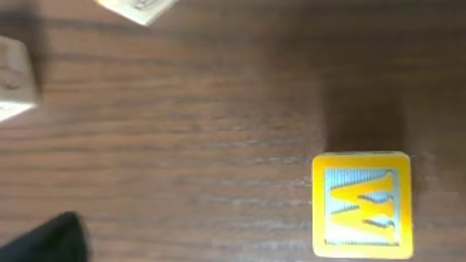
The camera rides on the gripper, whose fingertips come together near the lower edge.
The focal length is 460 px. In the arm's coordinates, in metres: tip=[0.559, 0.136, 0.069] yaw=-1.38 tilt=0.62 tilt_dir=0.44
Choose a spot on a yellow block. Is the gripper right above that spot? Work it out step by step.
Yellow block: at (361, 181)
Going straight down, the gripper lands at: (324, 222)
Error right in the image ≈ 0.011 m
Error up in the image ≈ 0.012 m
Image right, in the arm's axes = (cos(yaw), sin(yaw)) = (cos(-1.38), sin(-1.38)) = (0.190, -0.982)
Image up, in the arm's axes = (-sin(yaw), cos(yaw)) = (0.982, 0.190)
Move = error right * image right + error up * image up = 0.011 * (0.190, -0.982) + 0.012 * (0.982, 0.190) = (0.014, -0.009) m
Goal = tip + move = (0.559, 0.136) + (0.014, -0.009) = (0.573, 0.127) m
Distance to move = sqrt(0.014^2 + (-0.009)^2) = 0.017 m
Lined up (within 0.02 m)? 0.017 < 0.02, so yes
